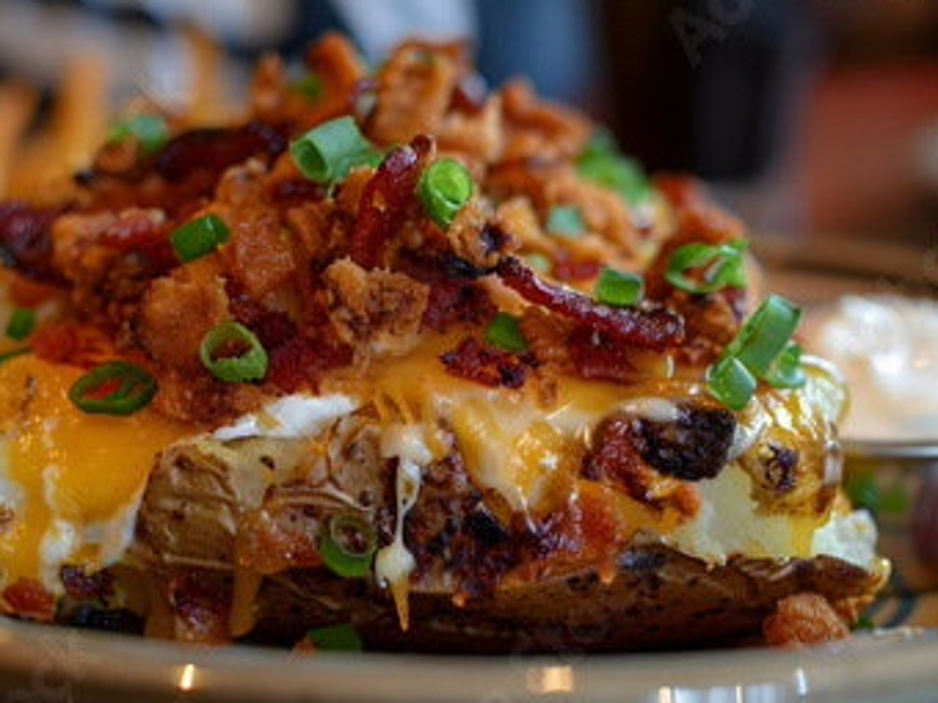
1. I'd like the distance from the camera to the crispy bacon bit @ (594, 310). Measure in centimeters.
roughly 26.6 centimeters
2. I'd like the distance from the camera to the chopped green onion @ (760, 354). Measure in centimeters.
roughly 27.1 centimeters
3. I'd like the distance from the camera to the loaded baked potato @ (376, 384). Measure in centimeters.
roughly 26.7 centimeters
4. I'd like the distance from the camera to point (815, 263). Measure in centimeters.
roughly 41.9 centimeters
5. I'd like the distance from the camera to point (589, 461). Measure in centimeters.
roughly 26.4 centimeters
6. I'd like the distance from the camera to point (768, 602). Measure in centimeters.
roughly 27.8 centimeters
